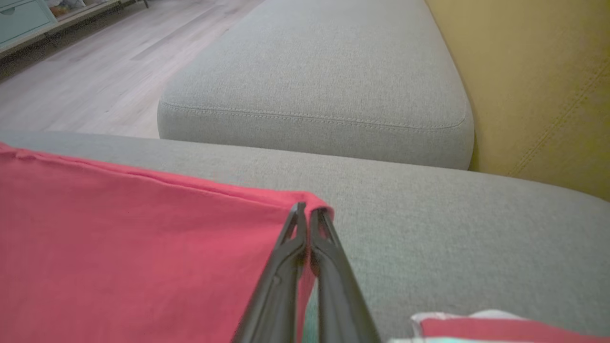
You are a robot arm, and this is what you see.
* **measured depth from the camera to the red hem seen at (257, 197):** 0.18 m
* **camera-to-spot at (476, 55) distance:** 0.41 m
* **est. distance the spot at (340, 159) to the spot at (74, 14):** 2.62 m
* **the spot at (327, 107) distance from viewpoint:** 0.34 m
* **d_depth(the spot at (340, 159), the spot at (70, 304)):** 0.12 m
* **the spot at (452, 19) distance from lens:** 0.55 m
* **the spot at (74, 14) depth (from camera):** 1.65 m
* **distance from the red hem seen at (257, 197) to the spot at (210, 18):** 2.25 m
